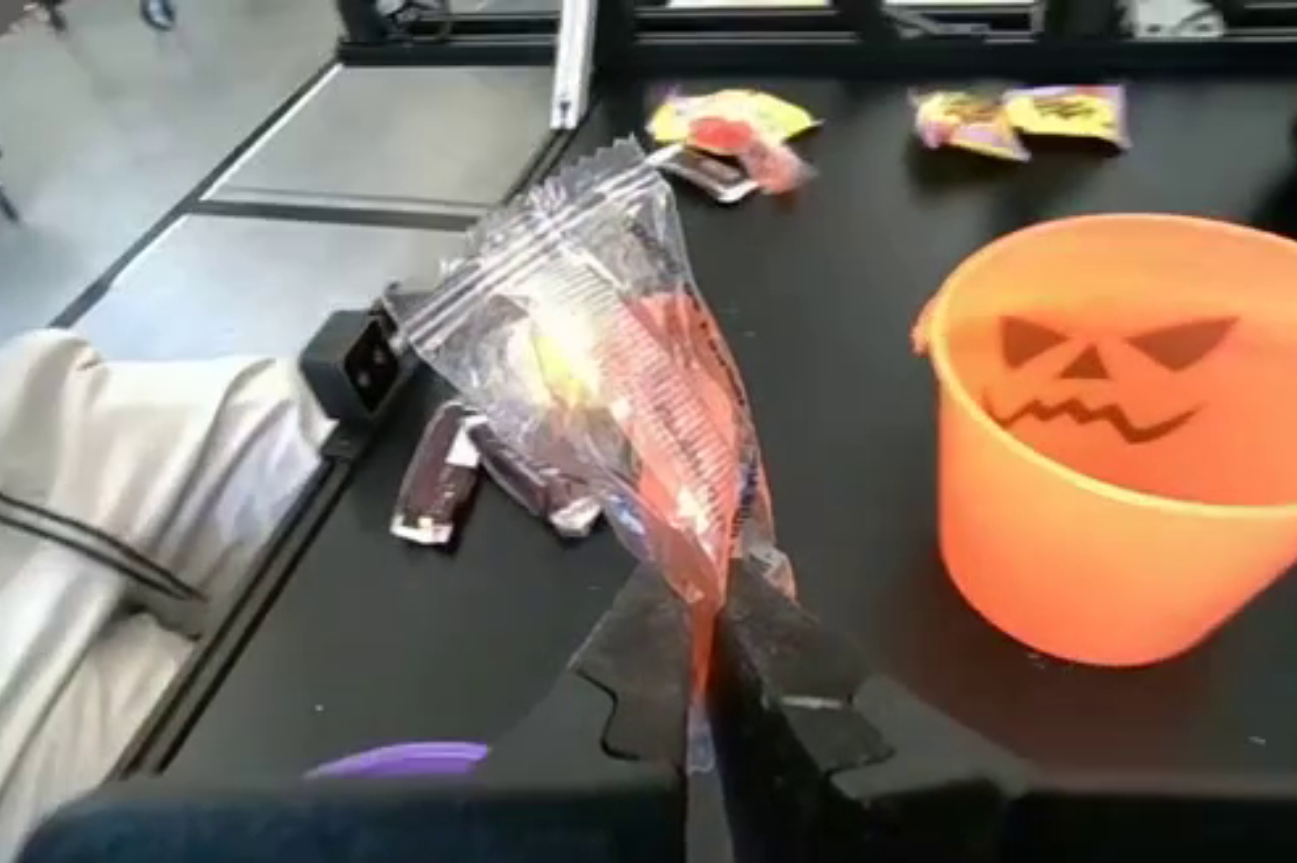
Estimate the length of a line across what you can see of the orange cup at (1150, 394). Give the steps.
Actual span ≈ 14.5 cm
Edge pixels: (1031, 229), (1280, 572)
Apparent span = √((1280 − 1031)² + (572 − 229)²) = 424 px
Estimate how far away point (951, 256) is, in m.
0.496
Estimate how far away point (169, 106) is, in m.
2.855
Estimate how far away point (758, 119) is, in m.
0.587
